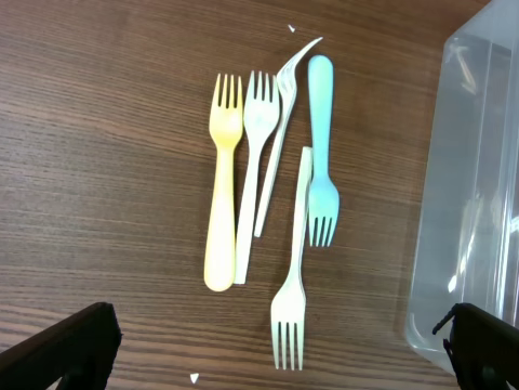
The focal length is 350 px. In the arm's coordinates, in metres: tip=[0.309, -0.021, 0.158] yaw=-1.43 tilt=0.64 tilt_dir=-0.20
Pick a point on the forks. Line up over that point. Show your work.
Forks: at (265, 184)
Where the gripper would land: (228, 272)
Error right in the image: about 0.027 m
Error up in the image: about 0.066 m
Image right, in the arm's axes = (cos(yaw), sin(yaw)) = (cos(-1.43), sin(-1.43)) = (0.140, -0.990)
Image up, in the arm's axes = (-sin(yaw), cos(yaw)) = (0.990, 0.140)
Move = error right * image right + error up * image up = 0.027 * (0.140, -0.990) + 0.066 * (0.990, 0.140) = (0.069, -0.017) m
Goal = tip + move = (0.309, -0.021) + (0.069, -0.017) = (0.378, -0.038) m
Distance to move = sqrt(0.069^2 + (-0.017)^2) = 0.071 m
Lined up before the move (within 0.02 m)? 0.071 >= 0.02, so no
